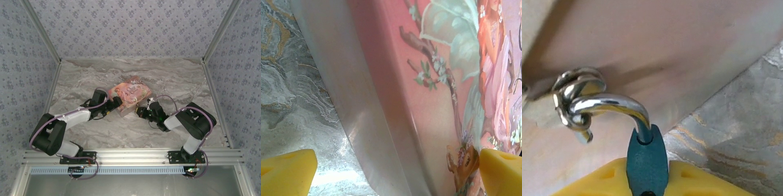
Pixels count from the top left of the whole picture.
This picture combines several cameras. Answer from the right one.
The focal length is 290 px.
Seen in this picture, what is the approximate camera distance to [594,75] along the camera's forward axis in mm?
78

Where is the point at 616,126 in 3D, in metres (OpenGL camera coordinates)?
(-0.013, -0.010, -0.107)

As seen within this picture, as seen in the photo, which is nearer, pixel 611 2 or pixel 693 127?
pixel 611 2

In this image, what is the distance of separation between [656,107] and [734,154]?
0.031 meters

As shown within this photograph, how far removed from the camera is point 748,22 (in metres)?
0.083

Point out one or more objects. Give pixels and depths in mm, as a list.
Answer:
- blue padlock (647, 167): 82 mm

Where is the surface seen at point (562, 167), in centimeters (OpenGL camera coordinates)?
(-3.7, -2.8, -11.9)

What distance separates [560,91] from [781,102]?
65 mm

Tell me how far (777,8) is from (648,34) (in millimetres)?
39

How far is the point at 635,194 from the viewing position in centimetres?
7.6

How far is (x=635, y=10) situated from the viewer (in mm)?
67

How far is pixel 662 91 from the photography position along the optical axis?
0.098m

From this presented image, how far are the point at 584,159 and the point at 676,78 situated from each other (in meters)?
0.054

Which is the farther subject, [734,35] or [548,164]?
[548,164]

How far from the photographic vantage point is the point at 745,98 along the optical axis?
9.8 centimetres

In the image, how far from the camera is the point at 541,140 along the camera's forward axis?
0.096 metres

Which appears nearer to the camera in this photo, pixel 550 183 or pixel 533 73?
pixel 533 73

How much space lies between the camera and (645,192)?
0.076m
